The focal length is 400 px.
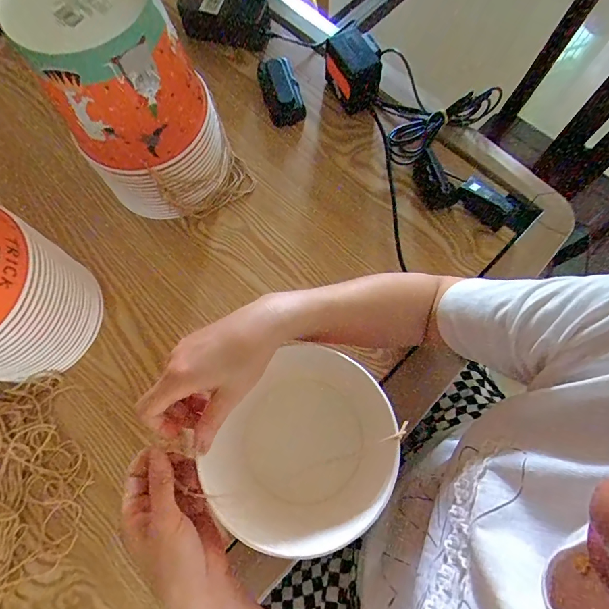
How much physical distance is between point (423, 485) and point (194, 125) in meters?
0.468

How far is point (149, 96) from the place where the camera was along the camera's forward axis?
0.379 metres

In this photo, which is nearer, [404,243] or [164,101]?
[164,101]

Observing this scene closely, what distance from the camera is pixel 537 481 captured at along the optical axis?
0.281m

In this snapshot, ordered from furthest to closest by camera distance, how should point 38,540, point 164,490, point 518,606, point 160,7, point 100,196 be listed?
point 100,196 → point 38,540 → point 160,7 → point 164,490 → point 518,606

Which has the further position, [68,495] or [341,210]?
[341,210]

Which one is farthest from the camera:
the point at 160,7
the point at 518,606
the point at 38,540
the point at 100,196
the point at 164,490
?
the point at 100,196

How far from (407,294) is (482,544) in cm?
21.4

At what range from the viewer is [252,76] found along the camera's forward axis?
24.11 inches

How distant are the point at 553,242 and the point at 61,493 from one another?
0.682 m

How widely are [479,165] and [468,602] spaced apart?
0.506 m

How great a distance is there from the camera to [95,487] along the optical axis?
0.439 m

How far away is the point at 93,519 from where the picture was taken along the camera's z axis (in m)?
0.431

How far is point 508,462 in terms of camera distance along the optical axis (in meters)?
0.309

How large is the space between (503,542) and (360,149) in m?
0.485

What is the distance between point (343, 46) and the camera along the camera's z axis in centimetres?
53.6

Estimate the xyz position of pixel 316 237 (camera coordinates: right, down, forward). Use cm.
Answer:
(1.7, -8.8, 53.1)

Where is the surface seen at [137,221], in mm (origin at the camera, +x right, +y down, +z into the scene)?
(-224, -111, 539)

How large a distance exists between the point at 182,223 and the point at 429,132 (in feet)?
1.183

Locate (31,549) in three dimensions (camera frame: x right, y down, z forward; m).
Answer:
(-0.284, 0.254, 0.418)

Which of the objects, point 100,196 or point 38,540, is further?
point 100,196

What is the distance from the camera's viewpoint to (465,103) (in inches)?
21.83

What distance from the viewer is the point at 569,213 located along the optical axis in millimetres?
540
